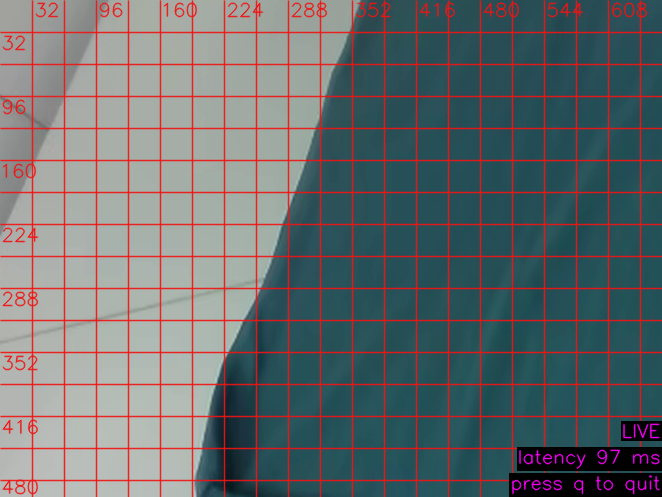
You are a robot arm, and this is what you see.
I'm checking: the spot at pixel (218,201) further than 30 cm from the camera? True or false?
true
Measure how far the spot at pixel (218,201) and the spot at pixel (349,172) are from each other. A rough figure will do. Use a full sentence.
A straight line from the spot at pixel (218,201) to the spot at pixel (349,172) would be 12 cm long.
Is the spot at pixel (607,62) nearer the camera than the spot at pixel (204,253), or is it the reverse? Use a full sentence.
Of the spot at pixel (607,62) and the spot at pixel (204,253), the one in front from the camera's view is the spot at pixel (607,62).
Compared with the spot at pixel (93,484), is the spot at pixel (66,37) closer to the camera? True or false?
false
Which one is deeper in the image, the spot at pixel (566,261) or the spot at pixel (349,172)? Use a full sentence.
Checking the spot at pixel (349,172) against the spot at pixel (566,261), the farther from the camera turns out to be the spot at pixel (349,172).
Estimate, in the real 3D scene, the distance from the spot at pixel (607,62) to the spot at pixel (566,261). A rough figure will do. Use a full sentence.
The spot at pixel (566,261) lies at a distance from the spot at pixel (607,62) of about 10 cm.
